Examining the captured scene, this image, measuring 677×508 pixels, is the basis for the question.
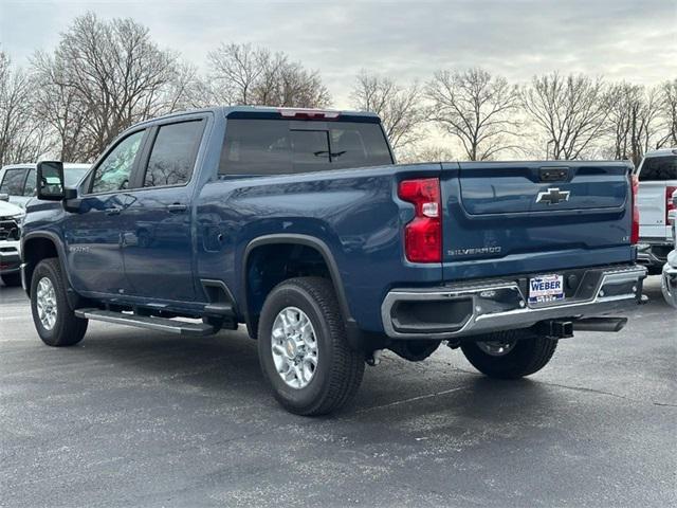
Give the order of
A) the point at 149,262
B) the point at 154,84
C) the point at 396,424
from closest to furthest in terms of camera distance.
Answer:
the point at 396,424 < the point at 149,262 < the point at 154,84

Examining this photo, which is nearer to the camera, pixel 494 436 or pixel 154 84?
pixel 494 436

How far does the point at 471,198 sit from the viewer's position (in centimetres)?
429

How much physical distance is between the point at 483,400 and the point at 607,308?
3.43 ft

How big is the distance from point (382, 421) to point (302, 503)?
1.34m

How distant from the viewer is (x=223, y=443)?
4453 mm

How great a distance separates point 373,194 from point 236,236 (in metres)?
1.27

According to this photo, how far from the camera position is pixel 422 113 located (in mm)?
58844

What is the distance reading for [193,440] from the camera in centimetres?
451

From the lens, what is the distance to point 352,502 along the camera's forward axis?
3.60 meters

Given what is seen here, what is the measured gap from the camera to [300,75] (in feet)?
179

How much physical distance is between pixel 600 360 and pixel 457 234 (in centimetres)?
295

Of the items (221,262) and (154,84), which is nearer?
(221,262)

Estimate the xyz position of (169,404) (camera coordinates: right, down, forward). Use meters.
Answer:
(-1.13, 1.01, 5.32)

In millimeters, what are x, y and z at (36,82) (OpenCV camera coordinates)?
(-17728, -10090, 46812)

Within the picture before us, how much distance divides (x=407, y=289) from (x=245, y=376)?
2362mm

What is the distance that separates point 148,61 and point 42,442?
2008 inches

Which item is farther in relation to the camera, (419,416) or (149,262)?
(149,262)

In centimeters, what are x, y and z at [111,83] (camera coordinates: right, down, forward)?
(-1459, -1099, 5128)

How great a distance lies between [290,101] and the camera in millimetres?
51812

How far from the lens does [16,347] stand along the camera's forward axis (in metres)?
7.43

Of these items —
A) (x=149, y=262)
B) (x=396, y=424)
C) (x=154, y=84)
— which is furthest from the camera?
(x=154, y=84)

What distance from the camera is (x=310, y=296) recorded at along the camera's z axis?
4.78 metres
